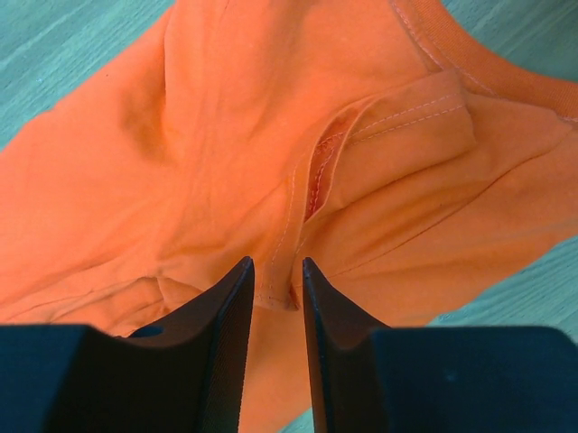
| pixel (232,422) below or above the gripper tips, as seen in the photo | below |
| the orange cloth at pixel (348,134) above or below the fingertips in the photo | above |
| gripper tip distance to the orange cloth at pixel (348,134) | 2.9 in |
